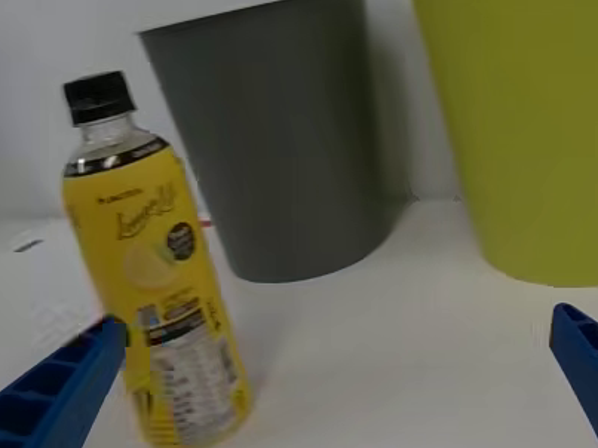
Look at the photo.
<question>ok so the yellow bottle and the gray bin located at (273,128), which one is further away from the camera in this shot</question>
<answer>the gray bin</answer>
<question>Measure the yellow bottle for me, longest side. Answer in cm.</question>
<answer>20.6 cm</answer>
<question>Edge to edge, how wide is the yellow bottle? Answer in cm.</question>
<answer>5.9 cm</answer>
